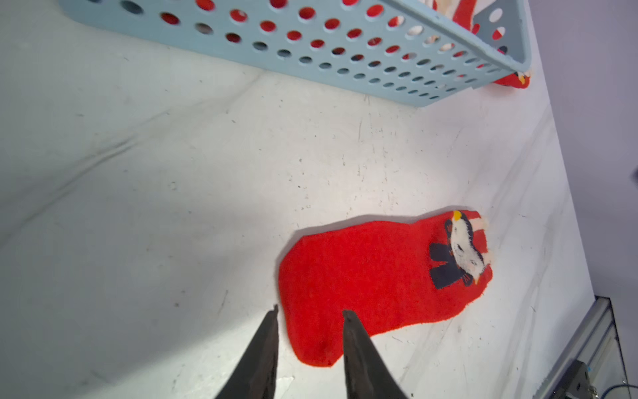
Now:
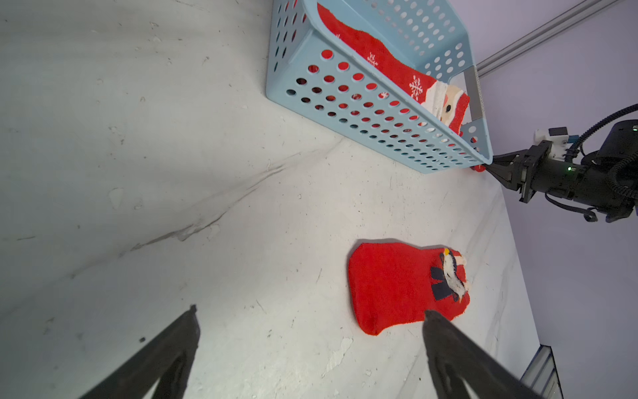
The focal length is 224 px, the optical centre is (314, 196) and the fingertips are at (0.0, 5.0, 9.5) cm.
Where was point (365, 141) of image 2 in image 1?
[307, 72]
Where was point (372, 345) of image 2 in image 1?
[325, 379]
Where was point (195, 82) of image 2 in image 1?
out of view
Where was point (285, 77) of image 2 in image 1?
out of view
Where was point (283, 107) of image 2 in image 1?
[123, 35]
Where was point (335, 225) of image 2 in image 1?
[252, 218]
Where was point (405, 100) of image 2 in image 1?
out of view
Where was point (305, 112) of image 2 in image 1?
[174, 39]
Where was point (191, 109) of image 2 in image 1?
out of view
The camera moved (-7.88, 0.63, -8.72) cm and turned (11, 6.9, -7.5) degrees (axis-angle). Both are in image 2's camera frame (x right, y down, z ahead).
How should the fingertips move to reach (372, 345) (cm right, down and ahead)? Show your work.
In image 1: (325, 379)
Lens distortion: small
With the camera's turn undone = (325, 379) rotated by (-11, -6.9, 7.5) degrees = (265, 465)
Disparity in y = 465 - 345 = 120 px
Pixels from centre = 465 - 196 = 269 px
Depth = (focal length × move down - pixels from centre × move ahead) / disparity = (224 × 0.63 - 269 × (-8.72)) / 120 = (141.12 - (-2345.68)) / 120 = 2486.8 / 120 = 20.7 cm
Right of the camera ≈ 5.4 cm
Down from the camera ≈ 12.9 cm
From the fingertips = (right, down, depth) - fingertips = (5.4, 12.9, 20.7) - (0.0, 5.0, 9.5) = (5.4, 7.9, 11.2) cm
Between the fingers? no
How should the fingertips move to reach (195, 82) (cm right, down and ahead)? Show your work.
In image 1: out of view, so can't triangulate
Depth ≈ 16.6 cm
Right of the camera ≈ -8.8 cm
Down from the camera ≈ -7.9 cm
From the fingertips = (right, down, depth) - fingertips = (-8.8, -7.9, 16.6) - (0.0, 5.0, 9.5) = (-8.8, -12.9, 7.1) cm
Between the fingers? no
